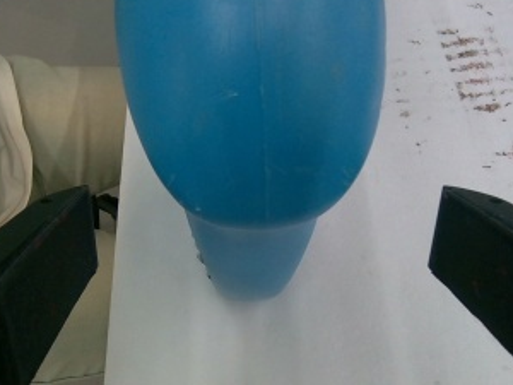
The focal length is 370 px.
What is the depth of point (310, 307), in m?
0.191
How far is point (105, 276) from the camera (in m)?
0.338
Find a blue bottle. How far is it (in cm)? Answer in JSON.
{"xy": [250, 103], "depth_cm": 6.0}
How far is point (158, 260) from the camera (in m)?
0.206
